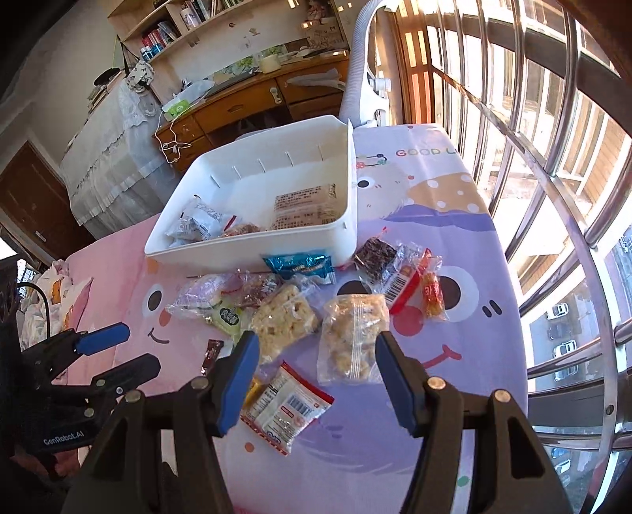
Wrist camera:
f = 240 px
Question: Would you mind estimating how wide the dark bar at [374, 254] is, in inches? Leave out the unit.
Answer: 1.5

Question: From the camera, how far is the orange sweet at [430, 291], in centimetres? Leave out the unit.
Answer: 22.4

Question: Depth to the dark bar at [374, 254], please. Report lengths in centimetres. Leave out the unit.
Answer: 26.7

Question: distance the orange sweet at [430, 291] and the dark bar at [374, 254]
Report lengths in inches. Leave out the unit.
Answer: 3.0

